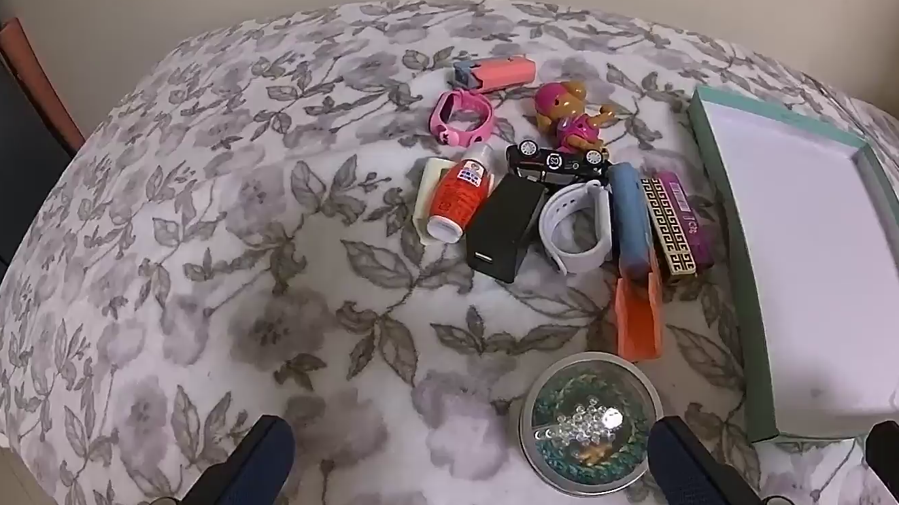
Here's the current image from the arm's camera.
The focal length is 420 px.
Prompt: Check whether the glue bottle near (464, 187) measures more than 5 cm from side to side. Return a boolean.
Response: False

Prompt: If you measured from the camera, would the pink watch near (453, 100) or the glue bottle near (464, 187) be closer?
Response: The glue bottle

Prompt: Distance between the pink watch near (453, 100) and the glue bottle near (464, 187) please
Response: 14.2 cm

